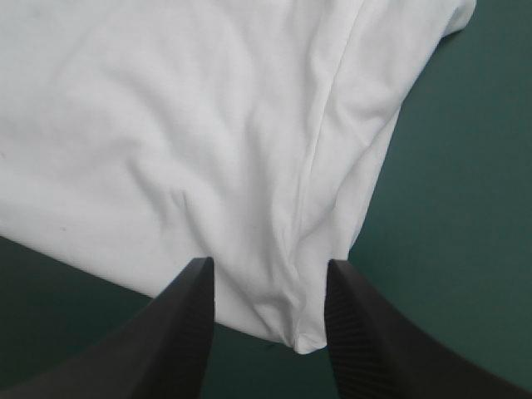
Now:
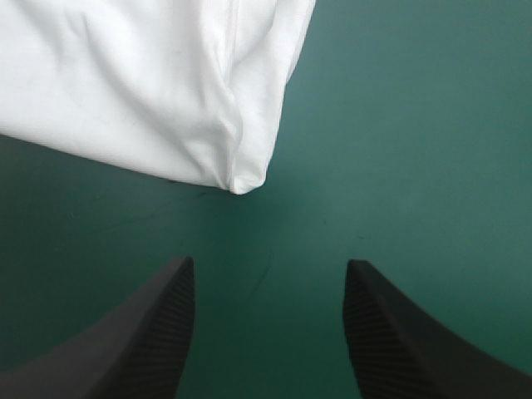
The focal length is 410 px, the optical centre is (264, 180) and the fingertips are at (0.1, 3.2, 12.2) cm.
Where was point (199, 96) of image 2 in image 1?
[267, 270]
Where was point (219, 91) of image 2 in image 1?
[283, 270]
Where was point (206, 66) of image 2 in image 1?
[274, 247]
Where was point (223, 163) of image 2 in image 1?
[288, 326]
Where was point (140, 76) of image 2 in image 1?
[223, 244]
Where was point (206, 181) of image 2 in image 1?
[273, 338]
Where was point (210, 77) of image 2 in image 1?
[277, 257]
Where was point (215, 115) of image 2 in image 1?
[281, 289]
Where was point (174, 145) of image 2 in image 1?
[247, 304]
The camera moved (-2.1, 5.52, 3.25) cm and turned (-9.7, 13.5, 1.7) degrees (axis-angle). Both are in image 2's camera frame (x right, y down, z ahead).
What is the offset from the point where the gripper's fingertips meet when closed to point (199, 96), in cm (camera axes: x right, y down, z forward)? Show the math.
Match in image 1: (267, 270)
Lens distortion: small
With the camera's turn undone = (267, 270) rotated by (9.7, -13.5, -1.7) degrees = (171, 202)
Disparity in y = 202 − 96 = 106 px
Pixels from centre = 202 − 180 = 22 px
Depth = (focal length × move down − pixels from centre × move ahead) / disparity = (410 × 5.52 − 22 × 3.25) / 106 = (2263.2 − 71.5) / 106 = 2191.7 / 106 = 20.7 cm
Right of the camera = (x − centre x) × depth / focal length = (199 − 264) × 20.7 / 410 = -3.3 cm
Down from the camera = (y − centre y) × depth / focal length = (96 − 180) × 20.7 / 410 = -4.2 cm
Offset = (right, down, depth) − fingertips = (-3.3, -4.2, 20.7) − (0.1, 3.2, 12.2) = (-3.4, -7.4, 8.5) cm
Between the fingers? no
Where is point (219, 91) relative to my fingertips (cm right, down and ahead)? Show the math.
Match in image 1: (283, 270)
Lens distortion: small
With the camera's turn undone = (283, 270) rotated by (9.7, -13.5, -1.7) degrees = (188, 201)
Disparity in y = 201 − 91 = 110 px
Pixels from centre = 201 − 180 = 21 px
Depth = (focal length × move down − pixels from centre × move ahead) / disparity = (410 × 5.52 − 21 × 3.25) / 110 = (2263.2 − 68.25) / 110 = 2194.95 / 110 = 20.0 cm
Right of the camera = (x − centre x) × depth / focal length = (219 − 264) × 20.0 / 410 = -2.2 cm
Down from the camera = (y − centre y) × depth / focal length = (91 − 180) × 20.0 / 410 = -4.3 cm
Offset = (right, down, depth) − fingertips = (-2.2, -4.3, 20.0) − (0.1, 3.2, 12.2) = (-2.3, -7.5, 7.8) cm
Between the fingers? no
